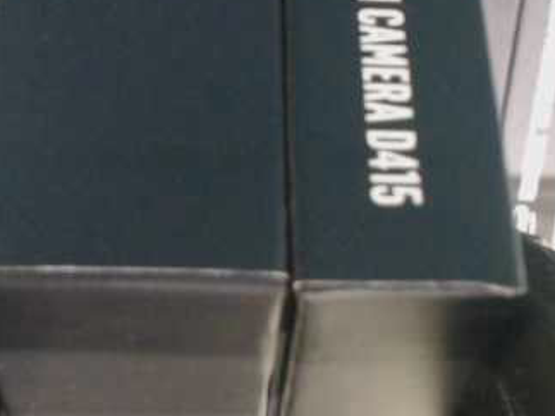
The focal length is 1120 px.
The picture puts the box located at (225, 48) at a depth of 10.1 centimeters.
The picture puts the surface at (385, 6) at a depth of 10.6 centimeters.
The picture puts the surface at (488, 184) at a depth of 9.9 centimeters.
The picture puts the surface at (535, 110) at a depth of 31.6 centimeters.
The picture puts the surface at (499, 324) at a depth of 10.8 centimeters.
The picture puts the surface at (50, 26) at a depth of 10.1 centimeters.
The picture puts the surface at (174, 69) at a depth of 10.0 centimeters.
